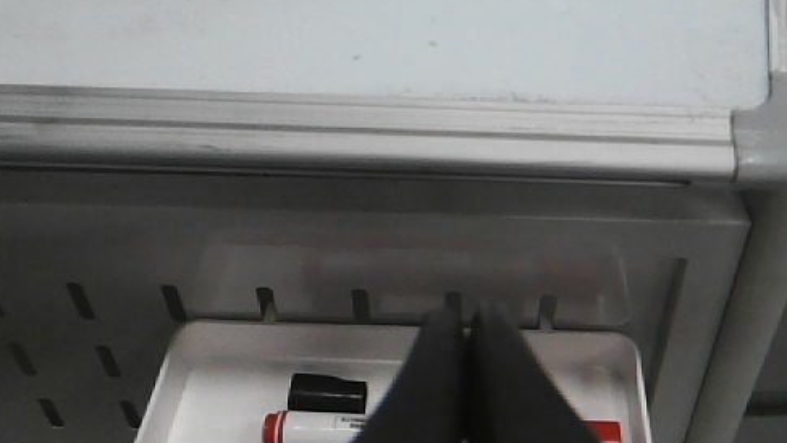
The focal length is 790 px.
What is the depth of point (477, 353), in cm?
9.7
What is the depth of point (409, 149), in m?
0.226
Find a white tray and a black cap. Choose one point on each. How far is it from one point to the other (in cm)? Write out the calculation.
White tray: at (176, 429), depth ≈ 34.0 cm
Black cap: at (327, 393), depth ≈ 33.8 cm
Offset in the image plane ≈ 6.6 cm
Depth offset = 34.0 − 33.8 = 0.2 cm
Straight-line distance = √(offset in the image plane² + depth offset²) = √(6.6² + 0.2²) = 6.6 cm
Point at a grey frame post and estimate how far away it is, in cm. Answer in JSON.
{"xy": [757, 314], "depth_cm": 32.1}
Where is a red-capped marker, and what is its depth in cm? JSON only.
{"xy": [314, 432], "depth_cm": 32.5}
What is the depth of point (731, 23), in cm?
23.3
